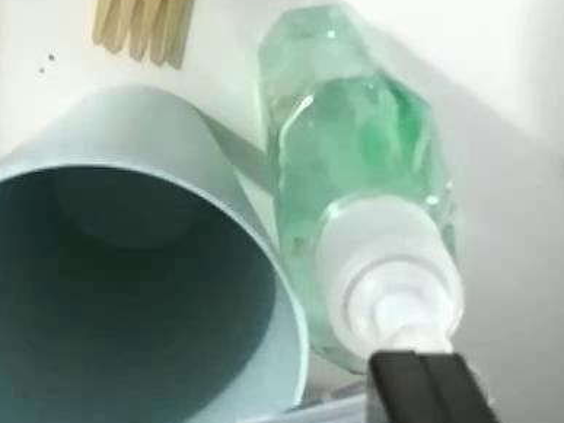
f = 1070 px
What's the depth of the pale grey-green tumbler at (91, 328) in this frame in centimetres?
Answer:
30.4 centimeters
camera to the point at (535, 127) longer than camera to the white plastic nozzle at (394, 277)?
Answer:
Yes
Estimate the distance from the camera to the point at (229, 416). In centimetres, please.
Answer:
25.4 centimeters
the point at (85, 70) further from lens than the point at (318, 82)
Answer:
Yes
